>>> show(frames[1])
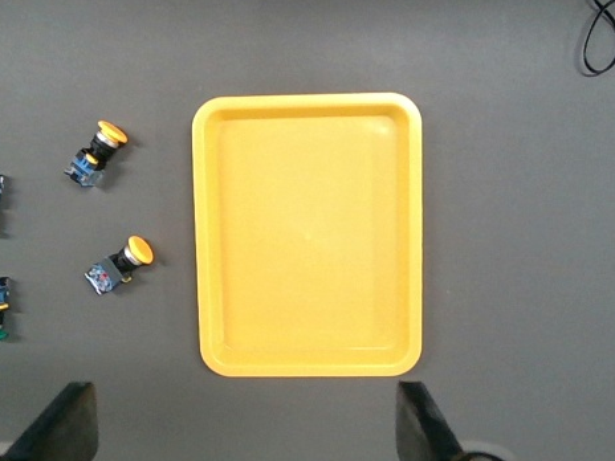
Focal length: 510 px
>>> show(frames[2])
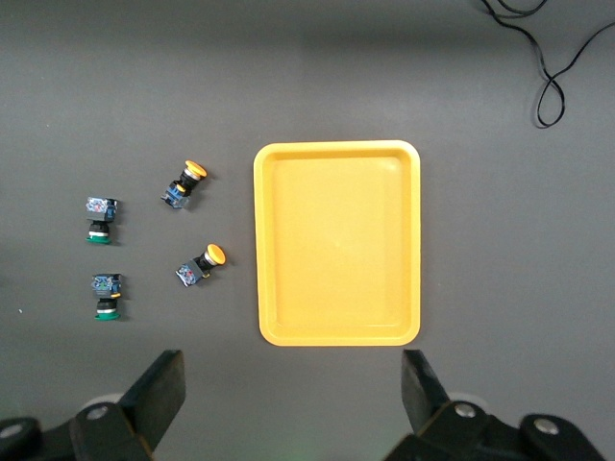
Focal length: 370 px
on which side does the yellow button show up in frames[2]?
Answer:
Left.
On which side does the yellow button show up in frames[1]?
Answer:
Left.
